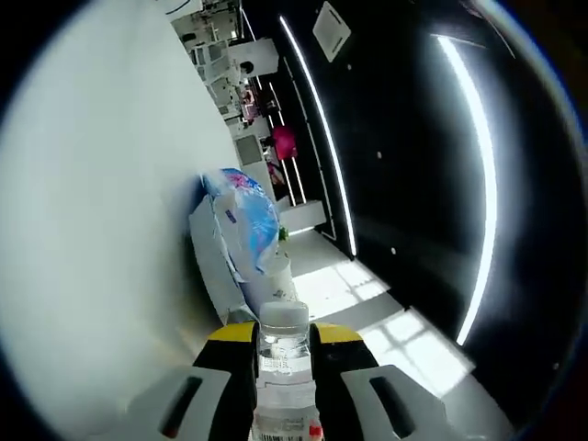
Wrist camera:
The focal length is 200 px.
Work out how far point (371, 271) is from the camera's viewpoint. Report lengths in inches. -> around 163.8 in
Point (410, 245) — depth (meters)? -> around 2.754 m
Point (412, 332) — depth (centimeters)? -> around 228.7 cm
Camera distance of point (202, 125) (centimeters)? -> around 35.7 cm
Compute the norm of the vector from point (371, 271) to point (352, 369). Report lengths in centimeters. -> around 457.6 cm
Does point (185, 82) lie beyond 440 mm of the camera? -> nope
